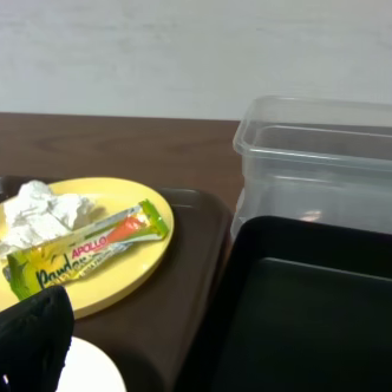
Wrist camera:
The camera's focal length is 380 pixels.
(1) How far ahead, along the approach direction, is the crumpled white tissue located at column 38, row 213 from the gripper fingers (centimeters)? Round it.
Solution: About 21 centimeters along the axis.
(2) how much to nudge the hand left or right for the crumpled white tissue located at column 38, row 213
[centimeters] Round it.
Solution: Estimate: 19 centimeters to the left.
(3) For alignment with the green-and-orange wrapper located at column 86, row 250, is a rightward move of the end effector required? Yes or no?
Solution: no
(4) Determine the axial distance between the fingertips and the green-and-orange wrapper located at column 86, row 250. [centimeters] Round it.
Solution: 20 centimeters ahead.
